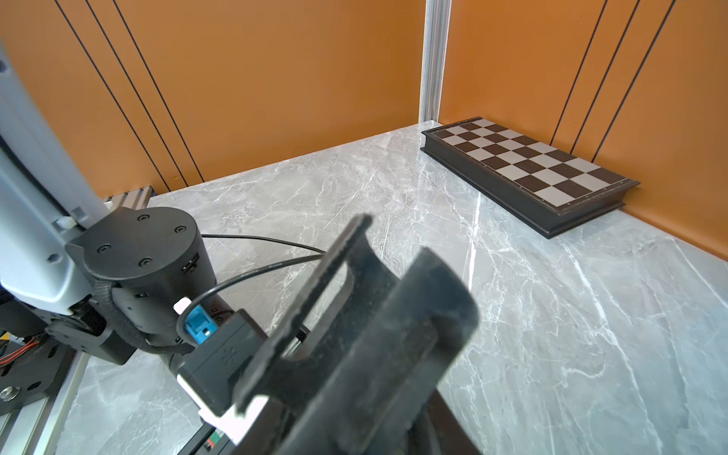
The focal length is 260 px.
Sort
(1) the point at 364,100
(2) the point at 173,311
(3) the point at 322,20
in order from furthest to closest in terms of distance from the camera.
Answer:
(1) the point at 364,100 > (3) the point at 322,20 > (2) the point at 173,311

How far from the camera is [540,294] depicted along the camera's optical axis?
0.948 feet

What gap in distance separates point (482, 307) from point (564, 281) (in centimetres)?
10.7

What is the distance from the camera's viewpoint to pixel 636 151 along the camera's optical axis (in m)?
0.37

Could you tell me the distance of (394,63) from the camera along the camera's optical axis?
631 mm

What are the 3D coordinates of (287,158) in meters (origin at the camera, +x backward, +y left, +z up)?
(-0.646, 0.174, 0.151)

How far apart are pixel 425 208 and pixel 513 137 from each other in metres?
0.24

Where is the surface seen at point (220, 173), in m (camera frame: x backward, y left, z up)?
(-0.601, 0.319, 0.106)

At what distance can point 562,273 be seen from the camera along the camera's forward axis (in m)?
0.31

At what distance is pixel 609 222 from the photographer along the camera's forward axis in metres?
0.36

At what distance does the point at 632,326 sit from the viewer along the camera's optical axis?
255 millimetres

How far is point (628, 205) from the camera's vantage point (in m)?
0.39

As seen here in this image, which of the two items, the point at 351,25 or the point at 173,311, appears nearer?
the point at 173,311

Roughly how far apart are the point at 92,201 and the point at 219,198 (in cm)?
34.7

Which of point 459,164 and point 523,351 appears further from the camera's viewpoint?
point 459,164

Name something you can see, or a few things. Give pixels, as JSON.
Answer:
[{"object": "microphone clip", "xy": [354, 314]}]

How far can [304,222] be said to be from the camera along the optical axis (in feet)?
1.38

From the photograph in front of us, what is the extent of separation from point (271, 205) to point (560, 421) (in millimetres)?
447
